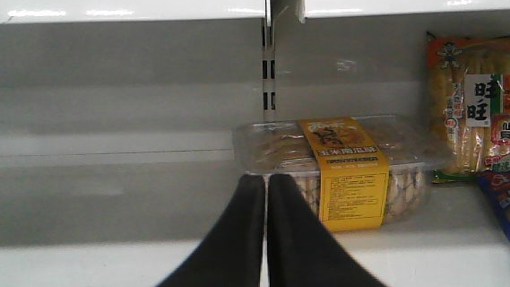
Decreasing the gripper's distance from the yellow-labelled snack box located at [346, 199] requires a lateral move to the right.
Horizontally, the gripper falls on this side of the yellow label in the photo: left
